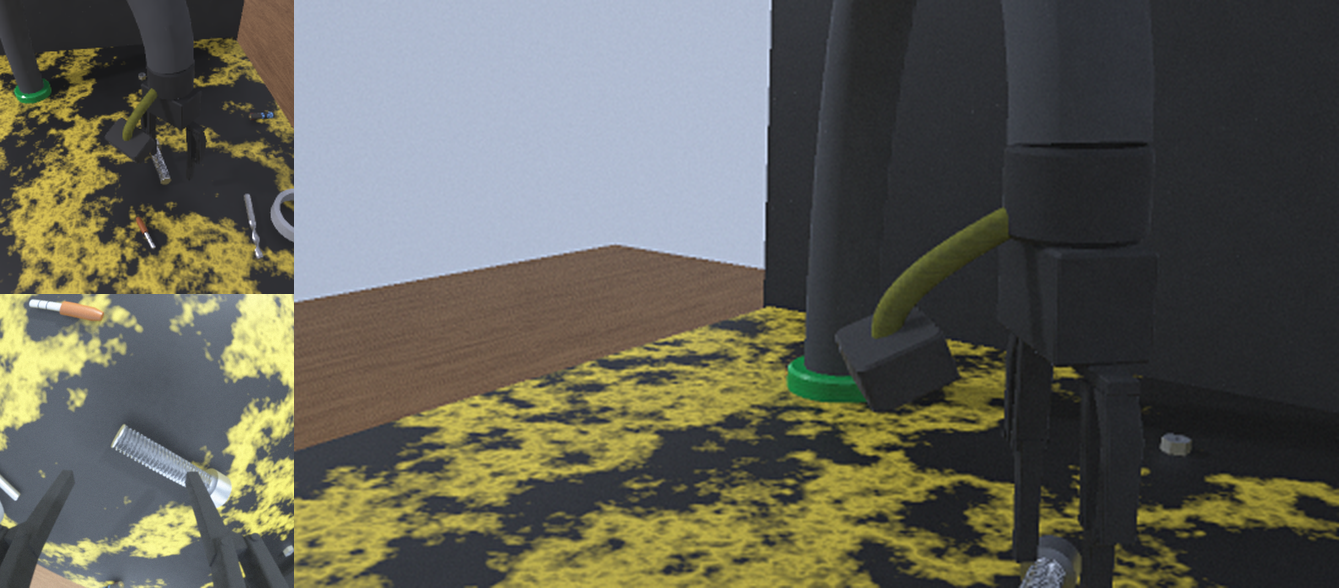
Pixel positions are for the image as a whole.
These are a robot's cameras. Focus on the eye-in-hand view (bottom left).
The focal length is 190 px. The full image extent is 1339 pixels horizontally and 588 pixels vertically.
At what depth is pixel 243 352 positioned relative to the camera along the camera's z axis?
0.416 ft

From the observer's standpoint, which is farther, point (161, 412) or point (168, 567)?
point (168, 567)

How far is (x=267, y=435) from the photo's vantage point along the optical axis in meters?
0.157

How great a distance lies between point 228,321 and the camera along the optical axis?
0.117 metres

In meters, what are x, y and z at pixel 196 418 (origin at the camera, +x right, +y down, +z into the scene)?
(0.039, -0.018, 0.150)

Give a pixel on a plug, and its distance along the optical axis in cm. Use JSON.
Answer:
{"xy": [70, 309], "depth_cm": 10.4}

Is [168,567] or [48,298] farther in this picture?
[168,567]

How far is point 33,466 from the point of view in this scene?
167 millimetres

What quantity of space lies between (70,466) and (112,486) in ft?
0.144

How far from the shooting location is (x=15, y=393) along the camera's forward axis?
0.449 ft

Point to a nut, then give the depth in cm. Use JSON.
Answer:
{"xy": [289, 550], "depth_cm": 24.2}

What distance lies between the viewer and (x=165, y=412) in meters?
0.147

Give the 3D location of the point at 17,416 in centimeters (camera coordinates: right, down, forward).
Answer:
(-11.6, -2.2, 14.5)

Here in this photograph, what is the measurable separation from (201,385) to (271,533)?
24.5 centimetres

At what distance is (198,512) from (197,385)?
9.1cm

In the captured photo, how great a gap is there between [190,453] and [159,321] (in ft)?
0.358

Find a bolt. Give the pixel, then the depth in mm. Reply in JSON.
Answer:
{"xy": [170, 463], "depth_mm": 139}

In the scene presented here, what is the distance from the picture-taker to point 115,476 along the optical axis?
171 millimetres

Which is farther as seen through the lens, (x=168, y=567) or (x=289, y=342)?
(x=168, y=567)

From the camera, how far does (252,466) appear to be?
0.171 metres
